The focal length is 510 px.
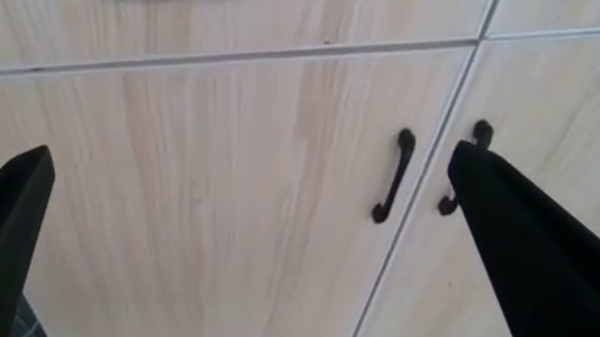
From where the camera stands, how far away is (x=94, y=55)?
15.05 inches

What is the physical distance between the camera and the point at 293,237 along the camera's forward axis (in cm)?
62.3

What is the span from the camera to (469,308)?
0.878 metres

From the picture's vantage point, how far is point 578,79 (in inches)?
21.97

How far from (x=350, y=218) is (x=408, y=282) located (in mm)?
205

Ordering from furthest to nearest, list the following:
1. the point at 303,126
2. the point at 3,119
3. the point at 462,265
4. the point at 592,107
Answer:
the point at 462,265, the point at 592,107, the point at 303,126, the point at 3,119

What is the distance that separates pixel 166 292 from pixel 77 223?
183 mm

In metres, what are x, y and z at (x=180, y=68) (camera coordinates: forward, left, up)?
(0.411, 0.097, 0.082)

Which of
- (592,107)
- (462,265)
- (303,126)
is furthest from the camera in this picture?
(462,265)

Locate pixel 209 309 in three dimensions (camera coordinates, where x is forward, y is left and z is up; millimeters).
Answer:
(711, 129, -200)

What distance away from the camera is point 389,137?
1.759ft

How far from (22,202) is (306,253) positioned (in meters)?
0.566

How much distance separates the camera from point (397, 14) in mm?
434

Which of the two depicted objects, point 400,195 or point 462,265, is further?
point 462,265

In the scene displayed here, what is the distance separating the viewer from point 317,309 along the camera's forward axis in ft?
2.536

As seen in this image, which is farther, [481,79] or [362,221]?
[362,221]

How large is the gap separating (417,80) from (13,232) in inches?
17.38

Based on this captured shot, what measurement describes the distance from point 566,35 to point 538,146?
0.144 metres

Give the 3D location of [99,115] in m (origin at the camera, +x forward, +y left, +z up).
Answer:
(0.423, 0.172, 0.046)

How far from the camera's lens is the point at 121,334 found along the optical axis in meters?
0.722

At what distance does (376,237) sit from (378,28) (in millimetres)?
303

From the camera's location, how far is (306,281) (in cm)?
70.4

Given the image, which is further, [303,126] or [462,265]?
[462,265]
